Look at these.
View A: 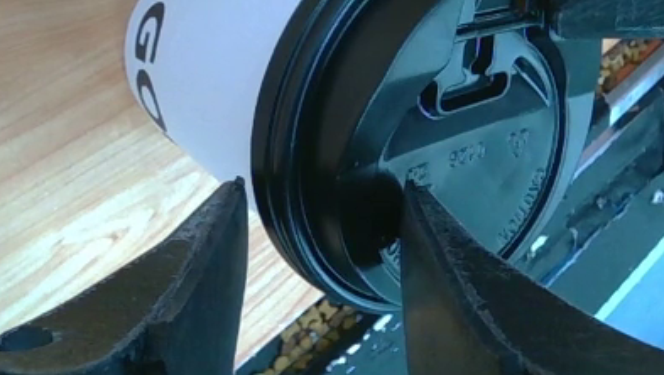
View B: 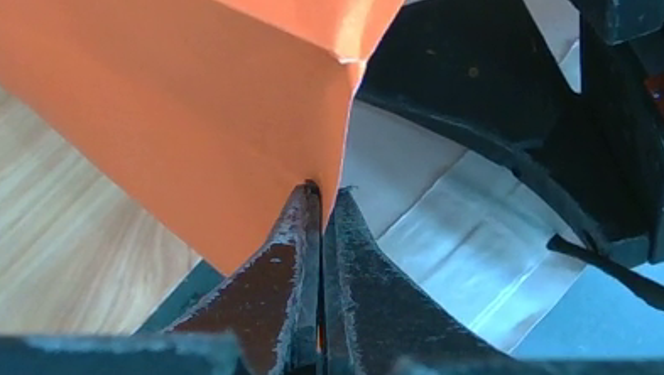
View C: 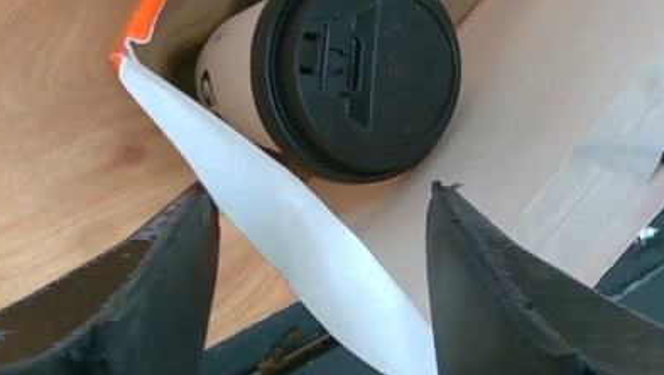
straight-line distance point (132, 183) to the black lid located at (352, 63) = 16 cm
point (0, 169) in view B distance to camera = 33 cm
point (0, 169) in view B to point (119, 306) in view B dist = 8 cm
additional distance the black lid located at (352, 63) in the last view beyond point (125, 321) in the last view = 20 cm
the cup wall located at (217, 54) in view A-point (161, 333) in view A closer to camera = point (161, 333) in view A
